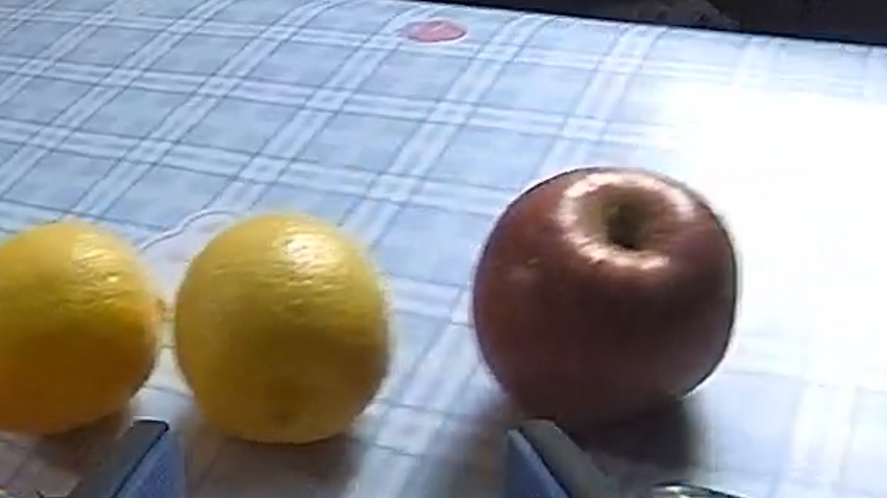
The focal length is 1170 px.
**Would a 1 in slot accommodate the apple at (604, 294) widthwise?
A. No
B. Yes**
A. No

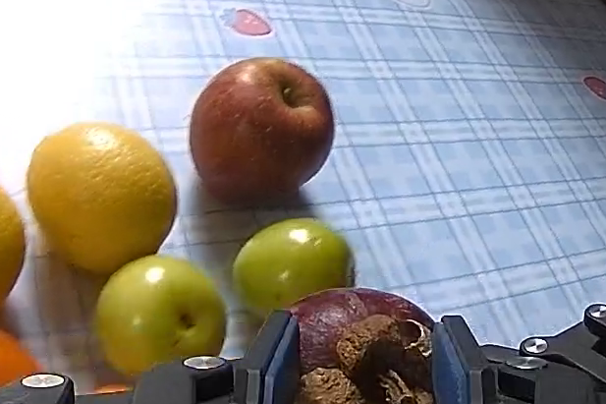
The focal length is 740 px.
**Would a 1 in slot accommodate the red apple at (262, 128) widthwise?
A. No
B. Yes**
A. No

